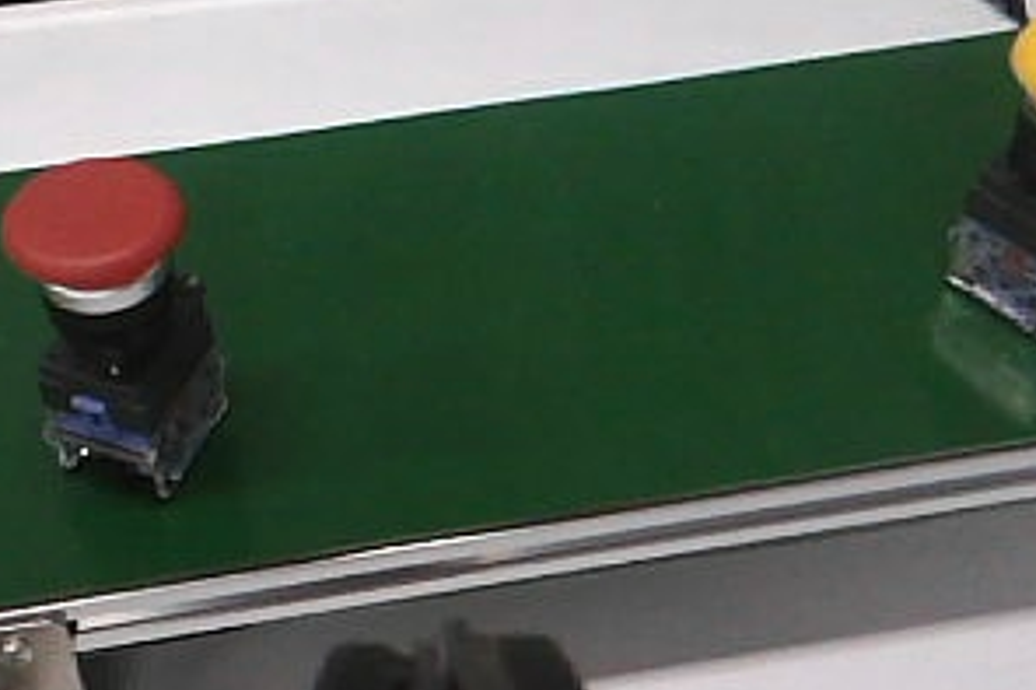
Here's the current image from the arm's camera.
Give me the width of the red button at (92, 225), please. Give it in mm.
37 mm, roughly.
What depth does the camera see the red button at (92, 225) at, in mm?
It's roughly 352 mm from the lens.
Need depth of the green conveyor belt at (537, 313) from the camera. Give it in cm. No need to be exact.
Looks like 44 cm.
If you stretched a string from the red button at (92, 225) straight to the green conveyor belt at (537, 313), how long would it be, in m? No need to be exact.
The distance is about 0.13 m.
